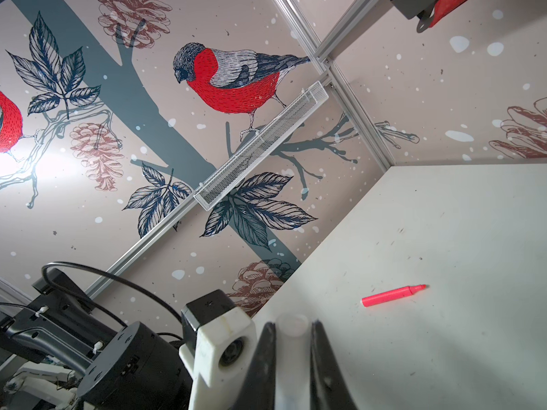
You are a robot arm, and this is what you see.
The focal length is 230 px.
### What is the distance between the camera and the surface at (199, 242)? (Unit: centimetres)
Close to 72.3 centimetres.

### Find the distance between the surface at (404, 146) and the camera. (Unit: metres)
Looks like 0.699 metres.

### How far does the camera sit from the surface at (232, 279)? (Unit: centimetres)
Around 75.8 centimetres.

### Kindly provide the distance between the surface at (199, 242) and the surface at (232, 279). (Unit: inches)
I'd say 6.1 inches.

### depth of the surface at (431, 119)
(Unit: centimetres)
Somewhere near 55.7 centimetres.

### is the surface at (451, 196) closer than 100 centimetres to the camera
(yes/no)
Yes

